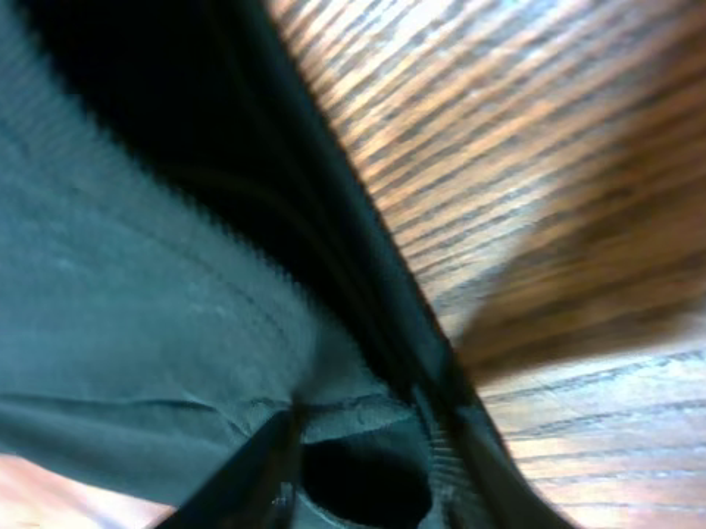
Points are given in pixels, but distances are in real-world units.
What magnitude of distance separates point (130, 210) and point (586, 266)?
0.084 meters

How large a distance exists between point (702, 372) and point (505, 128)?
0.166 feet

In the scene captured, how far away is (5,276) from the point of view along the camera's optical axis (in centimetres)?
13.8

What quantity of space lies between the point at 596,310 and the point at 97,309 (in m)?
0.119

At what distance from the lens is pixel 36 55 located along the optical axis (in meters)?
0.081

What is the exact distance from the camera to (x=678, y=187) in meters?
0.057

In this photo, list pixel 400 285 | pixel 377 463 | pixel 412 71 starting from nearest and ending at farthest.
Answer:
pixel 412 71 → pixel 400 285 → pixel 377 463

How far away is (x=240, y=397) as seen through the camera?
12.3 centimetres

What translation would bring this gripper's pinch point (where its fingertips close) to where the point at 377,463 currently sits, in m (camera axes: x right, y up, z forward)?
(0.004, -0.015, 0.023)

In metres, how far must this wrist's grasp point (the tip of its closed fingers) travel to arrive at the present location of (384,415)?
0.008

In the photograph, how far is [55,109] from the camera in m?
0.088

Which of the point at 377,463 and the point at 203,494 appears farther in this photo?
the point at 377,463

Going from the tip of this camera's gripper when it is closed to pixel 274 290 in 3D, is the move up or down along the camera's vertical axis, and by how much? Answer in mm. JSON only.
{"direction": "up", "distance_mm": 30}

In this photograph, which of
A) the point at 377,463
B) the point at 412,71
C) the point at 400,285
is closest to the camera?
the point at 412,71

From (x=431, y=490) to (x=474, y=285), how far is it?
0.058m

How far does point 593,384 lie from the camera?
0.084m

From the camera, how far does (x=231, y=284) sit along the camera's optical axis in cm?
9.7

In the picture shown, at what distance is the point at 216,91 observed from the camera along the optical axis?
74 mm

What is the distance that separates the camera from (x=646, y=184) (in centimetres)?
5.8

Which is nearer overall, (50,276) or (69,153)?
(69,153)

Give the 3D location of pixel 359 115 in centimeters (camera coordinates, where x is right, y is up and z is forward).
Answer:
(0.1, 2.1, 6.8)

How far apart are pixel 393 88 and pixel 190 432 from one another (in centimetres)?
13.9

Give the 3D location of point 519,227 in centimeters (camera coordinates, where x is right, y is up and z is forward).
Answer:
(2.5, 0.6, 7.0)

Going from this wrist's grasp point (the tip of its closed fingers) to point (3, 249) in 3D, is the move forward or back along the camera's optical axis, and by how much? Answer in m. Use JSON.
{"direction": "forward", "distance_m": 0.034}

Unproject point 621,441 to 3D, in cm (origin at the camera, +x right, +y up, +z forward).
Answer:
(5.2, -3.4, 9.1)

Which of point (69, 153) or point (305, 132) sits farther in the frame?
point (69, 153)

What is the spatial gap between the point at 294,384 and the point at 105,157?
0.061m
